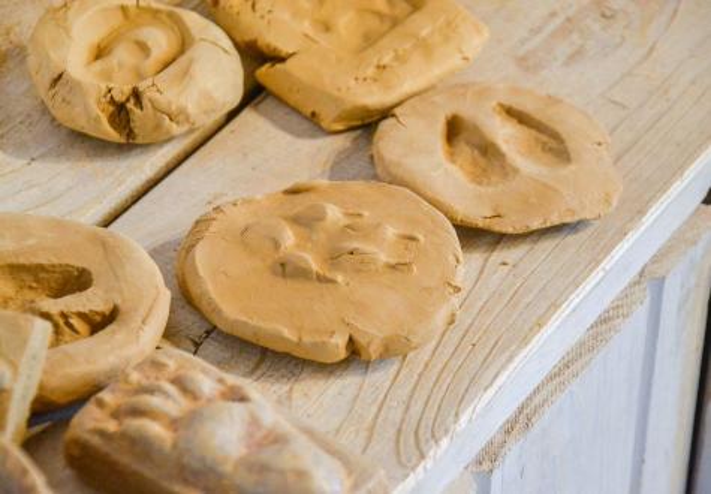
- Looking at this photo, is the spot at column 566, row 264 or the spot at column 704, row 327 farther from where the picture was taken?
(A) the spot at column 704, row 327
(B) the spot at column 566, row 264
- (A) the spot at column 704, row 327
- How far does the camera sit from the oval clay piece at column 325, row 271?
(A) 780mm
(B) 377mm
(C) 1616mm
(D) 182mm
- (A) 780mm
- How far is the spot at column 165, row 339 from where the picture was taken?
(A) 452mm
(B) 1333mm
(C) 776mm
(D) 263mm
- (C) 776mm
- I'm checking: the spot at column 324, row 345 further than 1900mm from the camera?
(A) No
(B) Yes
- (A) No
